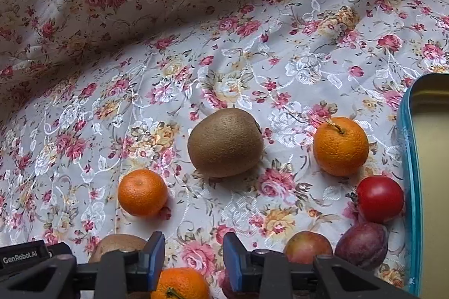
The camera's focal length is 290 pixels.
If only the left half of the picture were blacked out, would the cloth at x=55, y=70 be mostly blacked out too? yes
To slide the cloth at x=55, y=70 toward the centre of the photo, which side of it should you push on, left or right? left
